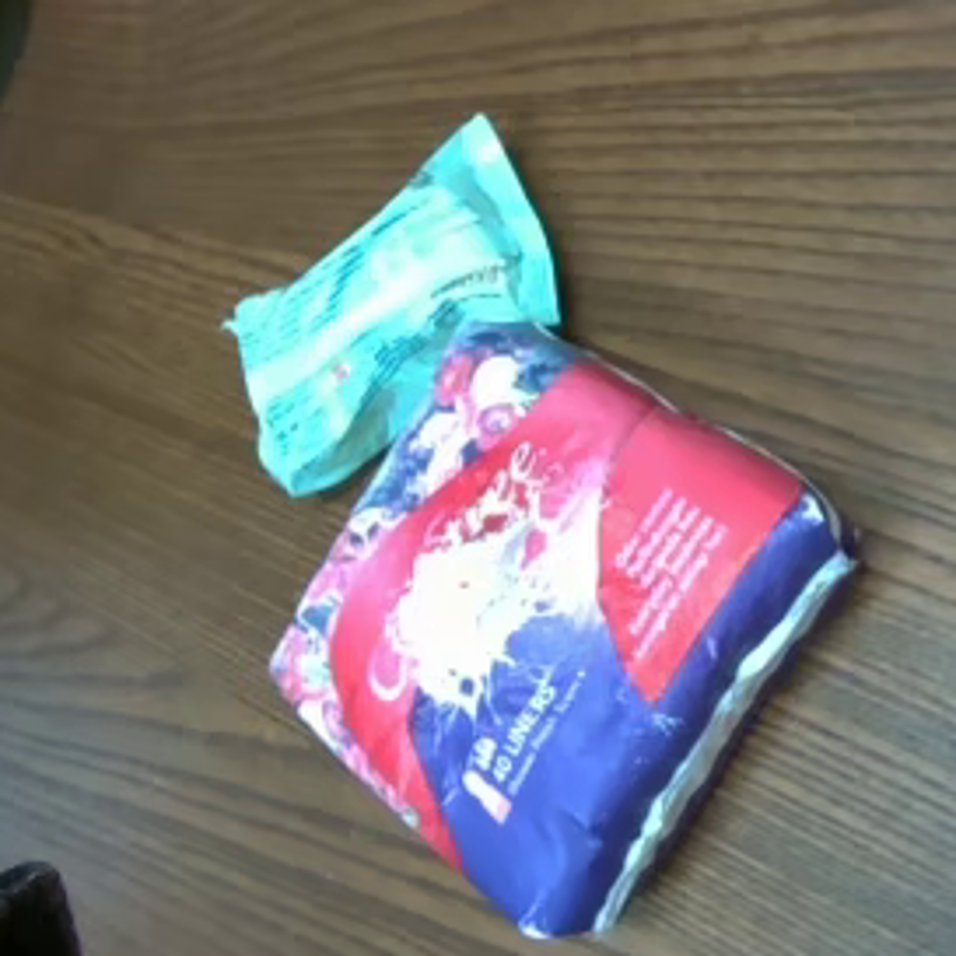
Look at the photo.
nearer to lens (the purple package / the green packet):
the purple package
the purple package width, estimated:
12.3cm
